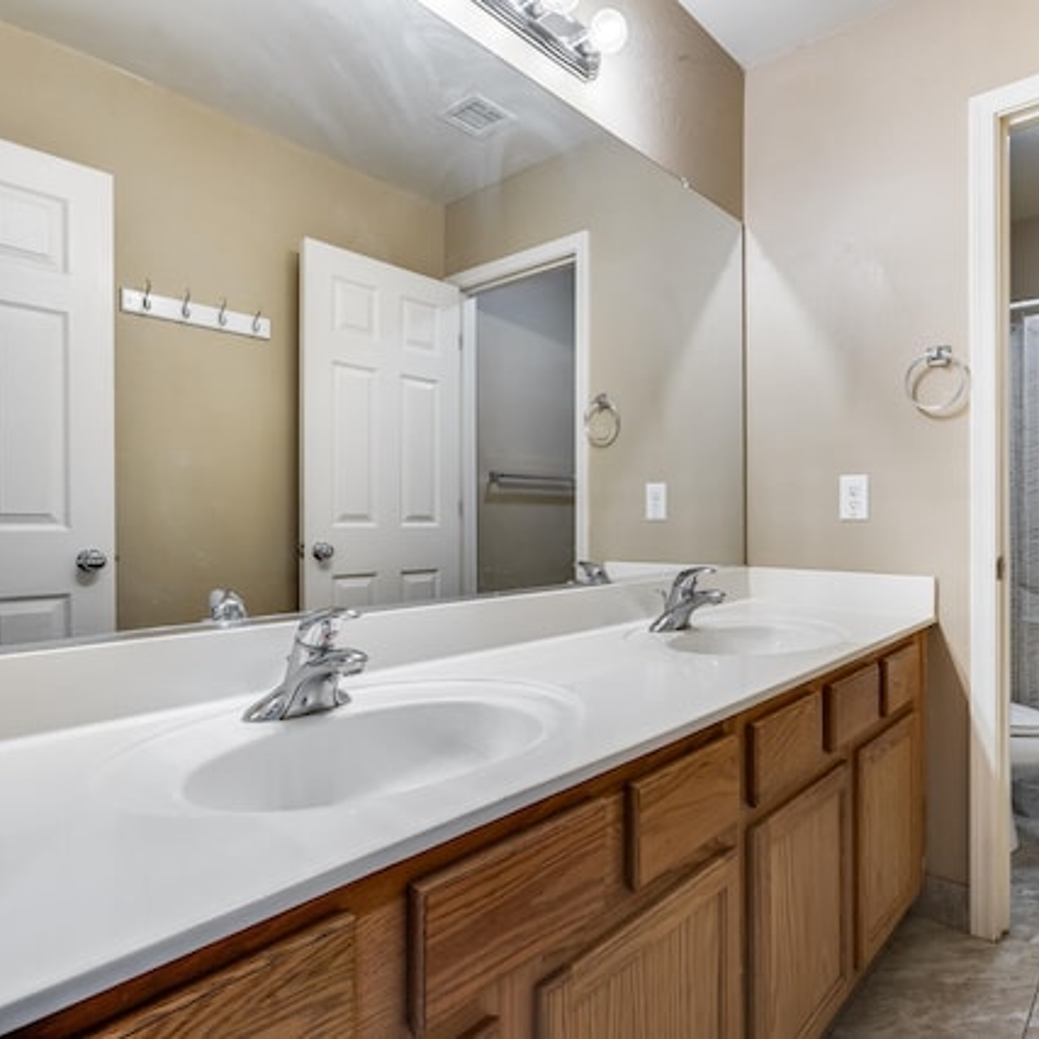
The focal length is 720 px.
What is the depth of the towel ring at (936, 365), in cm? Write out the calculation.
Endpoints: (938, 344), (938, 420)
Real span ≈ 18.6 cm
Apparent span = 420 - 344 = 76 px
Distance = focal length * real span / apparent span = 720 * 18.6 / 76 = 176.2 cm
